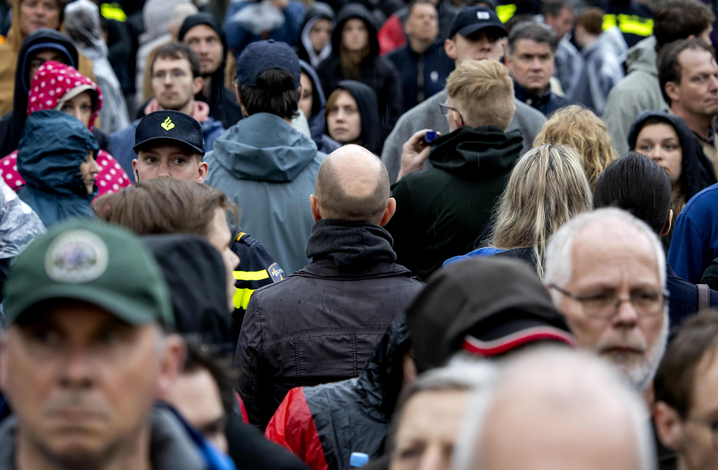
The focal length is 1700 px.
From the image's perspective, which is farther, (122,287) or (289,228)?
(289,228)

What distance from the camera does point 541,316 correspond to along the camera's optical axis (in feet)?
14.0

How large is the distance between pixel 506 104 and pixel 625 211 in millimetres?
3888

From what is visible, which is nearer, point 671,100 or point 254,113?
point 254,113

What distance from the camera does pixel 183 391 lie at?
4.21 metres

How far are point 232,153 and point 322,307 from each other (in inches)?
122

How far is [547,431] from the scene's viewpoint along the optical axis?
2.82 meters

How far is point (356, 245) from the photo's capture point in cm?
709

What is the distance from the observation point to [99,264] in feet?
10.8

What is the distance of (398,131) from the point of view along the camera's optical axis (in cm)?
1228

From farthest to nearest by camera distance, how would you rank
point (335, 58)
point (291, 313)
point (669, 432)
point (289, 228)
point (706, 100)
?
point (335, 58)
point (706, 100)
point (289, 228)
point (291, 313)
point (669, 432)

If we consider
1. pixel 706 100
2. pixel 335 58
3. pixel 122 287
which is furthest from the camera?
pixel 335 58

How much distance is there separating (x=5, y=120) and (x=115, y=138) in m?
1.21

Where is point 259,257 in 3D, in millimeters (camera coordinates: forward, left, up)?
(8077, 475, -106)

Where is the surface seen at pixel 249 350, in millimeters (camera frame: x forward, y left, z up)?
(6952, 449, -474)

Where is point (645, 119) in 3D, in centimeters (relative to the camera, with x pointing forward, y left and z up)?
(1110, -187, 76)

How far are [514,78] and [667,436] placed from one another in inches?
391

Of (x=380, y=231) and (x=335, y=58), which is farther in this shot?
(x=335, y=58)

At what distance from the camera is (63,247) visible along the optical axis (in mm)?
3314

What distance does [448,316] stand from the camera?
173 inches

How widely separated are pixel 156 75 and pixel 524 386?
416 inches

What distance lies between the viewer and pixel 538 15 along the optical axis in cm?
2407

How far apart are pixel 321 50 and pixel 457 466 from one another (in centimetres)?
1724
